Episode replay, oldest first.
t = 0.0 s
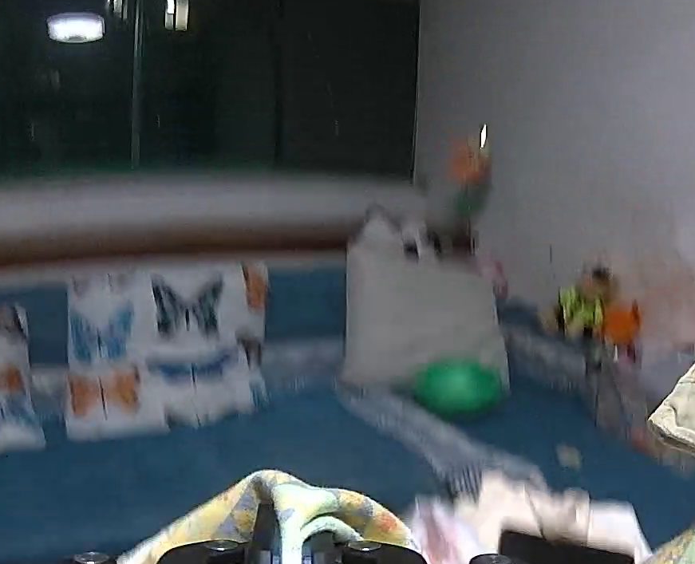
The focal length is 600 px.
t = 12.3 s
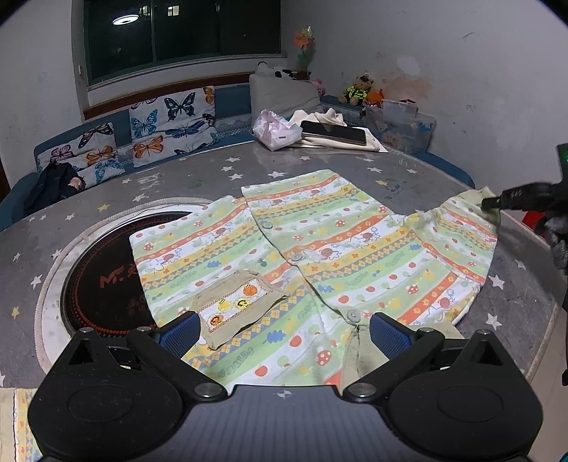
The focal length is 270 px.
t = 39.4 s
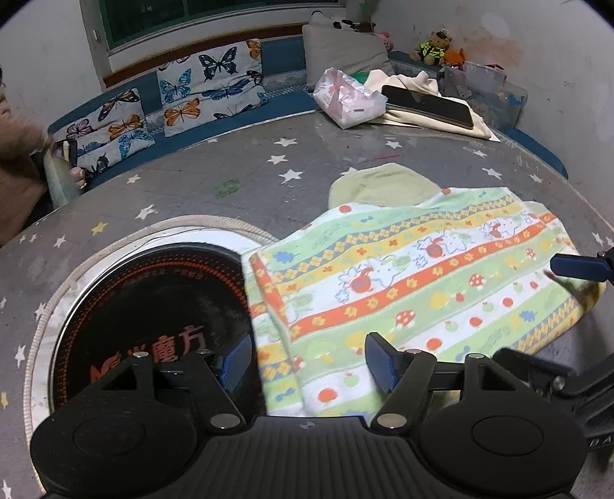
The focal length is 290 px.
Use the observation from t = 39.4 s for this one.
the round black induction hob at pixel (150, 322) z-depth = 0.2 m.
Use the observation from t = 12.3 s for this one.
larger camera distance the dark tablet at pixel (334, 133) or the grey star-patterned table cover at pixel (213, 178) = The dark tablet.
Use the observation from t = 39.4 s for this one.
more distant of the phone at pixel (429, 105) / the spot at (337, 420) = The phone at pixel (429, 105).
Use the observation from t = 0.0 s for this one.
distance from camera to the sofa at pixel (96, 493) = 1.2 m.
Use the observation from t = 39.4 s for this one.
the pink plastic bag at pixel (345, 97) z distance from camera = 0.4 m.
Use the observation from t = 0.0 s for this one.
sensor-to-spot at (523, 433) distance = 1.6 m.
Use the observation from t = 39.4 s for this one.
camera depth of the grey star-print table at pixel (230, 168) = 0.3 m.
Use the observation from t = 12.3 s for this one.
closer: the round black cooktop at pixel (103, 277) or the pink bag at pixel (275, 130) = The round black cooktop.
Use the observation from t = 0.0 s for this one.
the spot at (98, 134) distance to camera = 2.4 m.
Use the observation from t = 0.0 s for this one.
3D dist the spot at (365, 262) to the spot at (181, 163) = 1.1 m.
